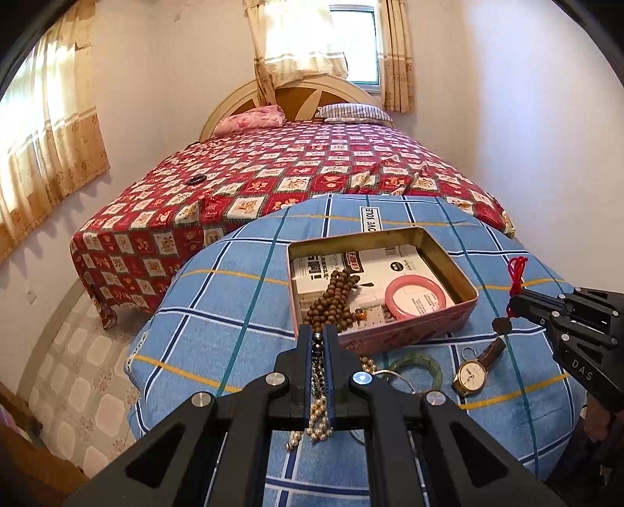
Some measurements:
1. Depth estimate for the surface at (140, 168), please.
177cm
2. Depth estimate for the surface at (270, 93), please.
179cm
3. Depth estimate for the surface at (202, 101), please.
183cm
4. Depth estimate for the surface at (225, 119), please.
168cm
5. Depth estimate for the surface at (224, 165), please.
88cm
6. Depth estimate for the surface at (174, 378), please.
19cm
